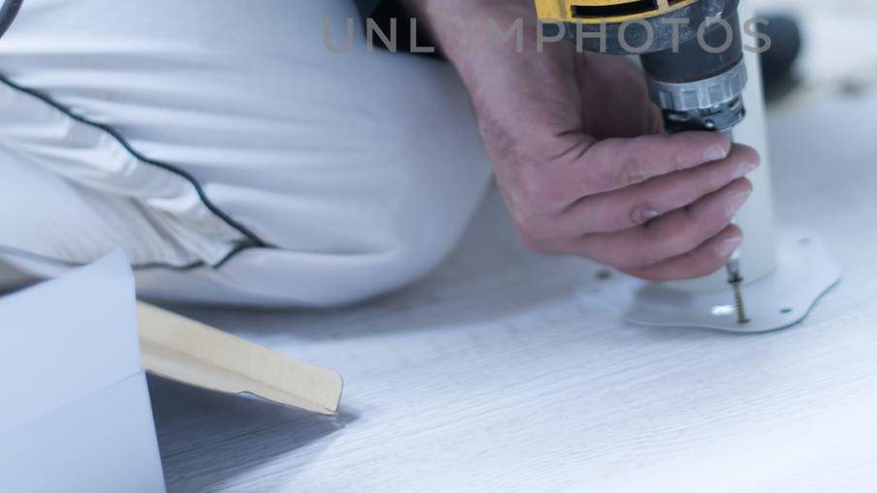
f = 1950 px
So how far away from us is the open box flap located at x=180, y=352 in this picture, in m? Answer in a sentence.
It's about 0.902 m away.
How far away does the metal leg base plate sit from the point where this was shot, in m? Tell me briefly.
Somewhere near 0.945 m.
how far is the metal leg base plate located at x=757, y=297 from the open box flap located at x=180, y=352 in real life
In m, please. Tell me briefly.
Around 0.276 m.
